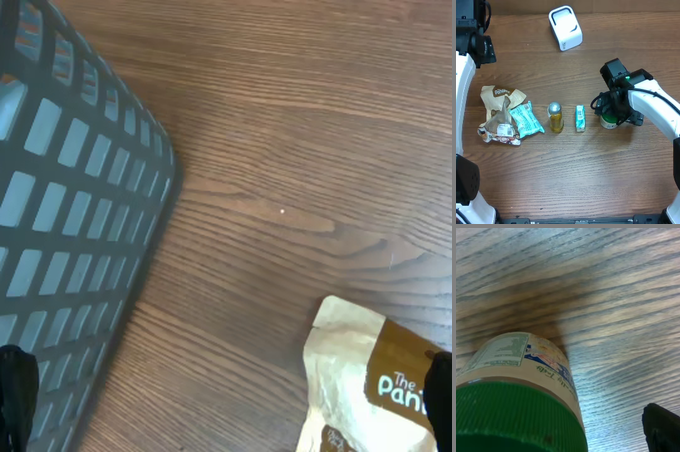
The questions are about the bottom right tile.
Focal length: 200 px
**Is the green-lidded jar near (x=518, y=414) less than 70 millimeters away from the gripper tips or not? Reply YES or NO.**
YES

